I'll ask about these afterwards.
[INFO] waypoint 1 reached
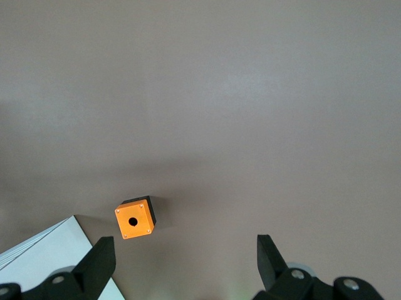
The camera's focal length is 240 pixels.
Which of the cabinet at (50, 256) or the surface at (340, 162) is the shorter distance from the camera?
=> The cabinet at (50, 256).
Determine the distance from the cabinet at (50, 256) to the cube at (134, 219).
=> 7.3 in.
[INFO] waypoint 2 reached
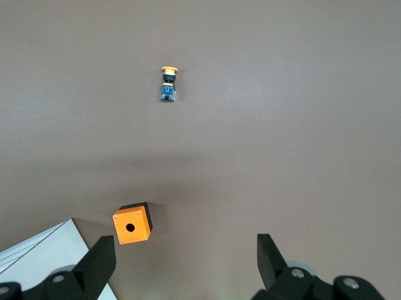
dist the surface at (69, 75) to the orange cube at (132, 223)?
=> 15.8 in.
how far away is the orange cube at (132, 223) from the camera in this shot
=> 23.1 in.
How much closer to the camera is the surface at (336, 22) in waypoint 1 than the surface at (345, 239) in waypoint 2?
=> 3.5 in.
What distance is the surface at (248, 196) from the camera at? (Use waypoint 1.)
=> 24.7 in.
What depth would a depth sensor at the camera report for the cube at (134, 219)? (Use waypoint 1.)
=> 23.2 in.
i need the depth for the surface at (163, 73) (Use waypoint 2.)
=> 23.7 in.
